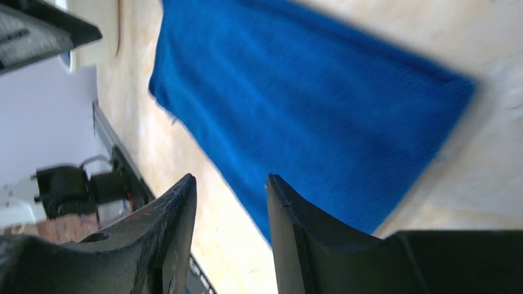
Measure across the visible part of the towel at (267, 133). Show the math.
Real span ~ 15.2 cm
Edge pixels: (238, 199), (321, 15)
Apparent span = sqrt((321 - 238)**2 + (199 - 15)**2) = 202 px
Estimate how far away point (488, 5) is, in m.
0.115
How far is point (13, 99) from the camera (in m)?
0.680
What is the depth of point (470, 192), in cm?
12.9
